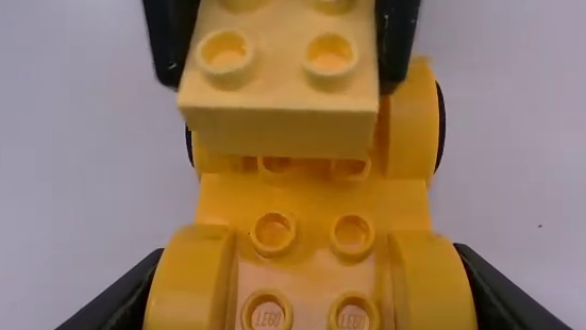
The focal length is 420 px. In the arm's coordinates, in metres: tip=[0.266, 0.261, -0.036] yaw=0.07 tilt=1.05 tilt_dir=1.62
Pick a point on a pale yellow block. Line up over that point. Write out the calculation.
Pale yellow block: pixel (280, 77)
Where the gripper would land: (311, 271)
Offset right in the image ≈ -0.006 m
Offset up in the image ≈ 0.019 m
Image right, in the arm's axes = (cos(yaw), sin(yaw)) = (cos(0.07), sin(0.07)) = (0.998, 0.070)
Image up, in the arm's axes = (-sin(yaw), cos(yaw)) = (-0.070, 0.998)
Move = offset right × image right + offset up × image up = -0.006 × (0.998, 0.070) + 0.019 × (-0.070, 0.998) = (-0.007, 0.019) m
Goal = tip + move = (0.266, 0.261) + (-0.007, 0.019) = (0.259, 0.280) m
Distance to move = √((-0.007)² + 0.019²) = 0.02025 m
Lined up before the move (within 0.02 m)? 0.02025 ≥ 0.02, so no
